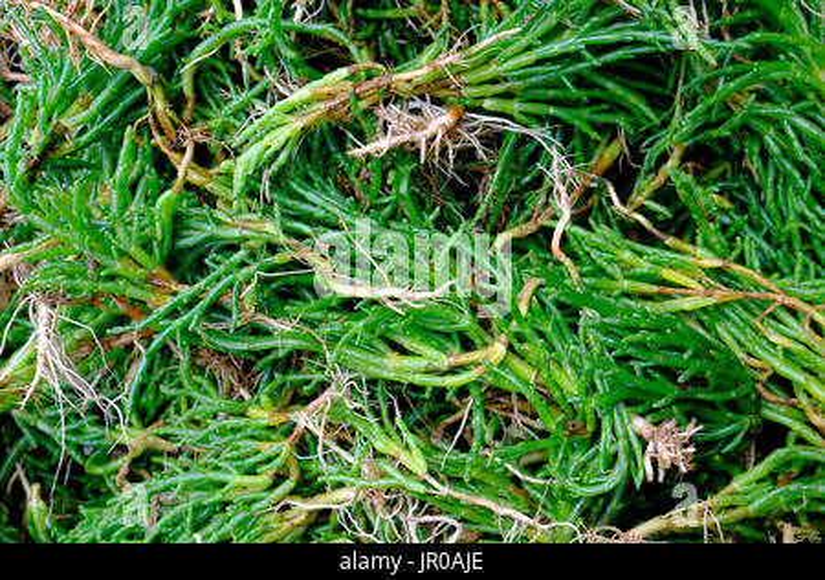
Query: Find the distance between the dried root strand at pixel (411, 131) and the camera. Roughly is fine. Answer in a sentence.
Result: The dried root strand at pixel (411, 131) lies at roughly 43 centimeters from the camera.
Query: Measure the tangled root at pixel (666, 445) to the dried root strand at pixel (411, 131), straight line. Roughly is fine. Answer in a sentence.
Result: From the tangled root at pixel (666, 445) to the dried root strand at pixel (411, 131) it is 14 centimeters.
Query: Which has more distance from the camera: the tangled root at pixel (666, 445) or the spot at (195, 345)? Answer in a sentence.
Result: In this photo, of the spot at (195, 345) and the tangled root at pixel (666, 445), the more distant one is the spot at (195, 345).
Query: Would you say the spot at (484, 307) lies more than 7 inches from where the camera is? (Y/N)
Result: Y
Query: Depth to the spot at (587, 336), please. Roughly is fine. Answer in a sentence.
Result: Along the camera's viewing axis, the spot at (587, 336) is 43 centimeters out.
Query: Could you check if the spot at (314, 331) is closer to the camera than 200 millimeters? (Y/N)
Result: N
